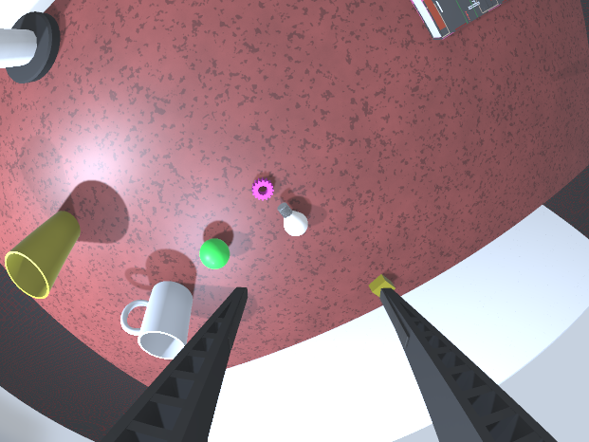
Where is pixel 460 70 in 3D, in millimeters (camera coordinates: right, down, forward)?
(223, -200, 288)

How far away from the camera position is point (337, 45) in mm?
260

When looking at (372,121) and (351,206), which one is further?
(351,206)

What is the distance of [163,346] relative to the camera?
13.69 inches

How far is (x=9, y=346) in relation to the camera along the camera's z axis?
126.2 centimetres

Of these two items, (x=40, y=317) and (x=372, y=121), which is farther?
(x=40, y=317)

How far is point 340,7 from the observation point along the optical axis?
0.238m

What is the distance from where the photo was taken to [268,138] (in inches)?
11.99

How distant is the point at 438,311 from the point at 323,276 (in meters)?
0.442

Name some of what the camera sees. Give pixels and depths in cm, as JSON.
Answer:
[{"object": "cup", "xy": [43, 254], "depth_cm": 22.3}, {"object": "block", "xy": [379, 284], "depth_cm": 43.4}, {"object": "gear", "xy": [263, 193], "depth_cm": 33.1}, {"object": "bulb", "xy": [293, 220], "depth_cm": 33.5}, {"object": "mug", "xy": [162, 319], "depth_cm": 32.1}, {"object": "ball", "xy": [214, 253], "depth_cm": 32.9}]

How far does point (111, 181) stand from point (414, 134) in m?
0.393

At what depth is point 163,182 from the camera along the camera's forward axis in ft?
1.012

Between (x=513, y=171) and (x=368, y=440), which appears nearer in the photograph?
(x=513, y=171)

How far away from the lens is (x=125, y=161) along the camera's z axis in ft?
0.938

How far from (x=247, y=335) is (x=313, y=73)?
431 mm

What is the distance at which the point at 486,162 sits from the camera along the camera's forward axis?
36.7 centimetres

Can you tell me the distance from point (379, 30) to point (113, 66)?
0.302m

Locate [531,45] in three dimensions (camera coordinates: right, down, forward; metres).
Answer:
(0.387, -0.285, 0.269)
